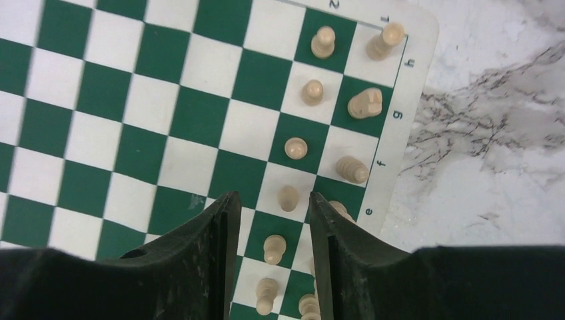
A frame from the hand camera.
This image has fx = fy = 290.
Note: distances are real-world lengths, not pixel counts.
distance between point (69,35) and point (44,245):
15.9 cm
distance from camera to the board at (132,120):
21.0 cm
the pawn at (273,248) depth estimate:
20.8 cm
